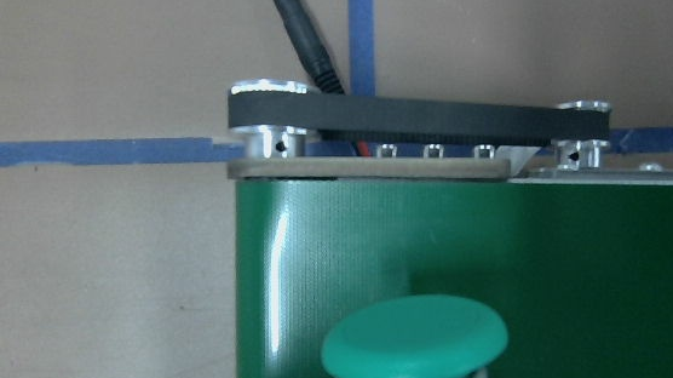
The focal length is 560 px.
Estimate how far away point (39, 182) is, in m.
0.230
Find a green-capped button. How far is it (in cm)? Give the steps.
Location: (415, 344)
Endpoints: (322, 351), (506, 341)
Size in pixels = √((506 − 322)² + (351 − 341)²) = 184 px
Physical size ≈ 4.3 cm
Depth = focal length × physical size / size in pixels = 560 × 4.3 / 184 = 13.1 cm
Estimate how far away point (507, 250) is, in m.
0.158
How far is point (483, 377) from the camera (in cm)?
12.6
